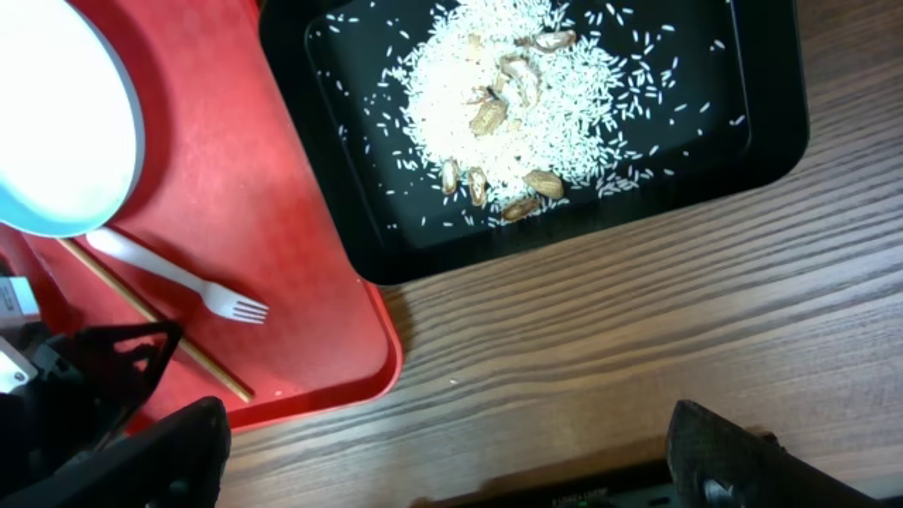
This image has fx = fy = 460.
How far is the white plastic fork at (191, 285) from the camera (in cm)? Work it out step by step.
Physical size: about 15.6 cm
Edge pixels: (86, 234), (263, 321)
Apparent size = sqrt((263 - 86)^2 + (321 - 234)^2) = 197 px
Distance from the camera = focal length * physical size / apparent size = 460 * 15.6 / 197 = 36.4 cm
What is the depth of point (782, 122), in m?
0.252
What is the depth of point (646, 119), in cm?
28.0
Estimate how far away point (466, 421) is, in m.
0.375
